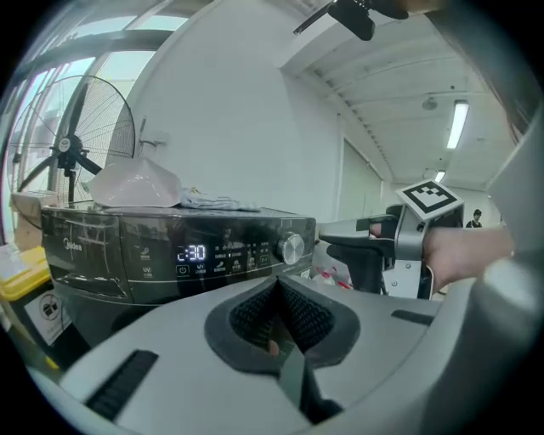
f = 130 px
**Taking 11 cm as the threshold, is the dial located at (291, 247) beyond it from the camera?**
Yes.

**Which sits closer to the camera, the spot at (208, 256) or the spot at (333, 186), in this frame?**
That would be the spot at (208, 256).

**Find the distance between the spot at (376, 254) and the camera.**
Estimated at 13.1 cm.

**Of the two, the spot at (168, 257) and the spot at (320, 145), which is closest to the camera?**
It's the spot at (168, 257).

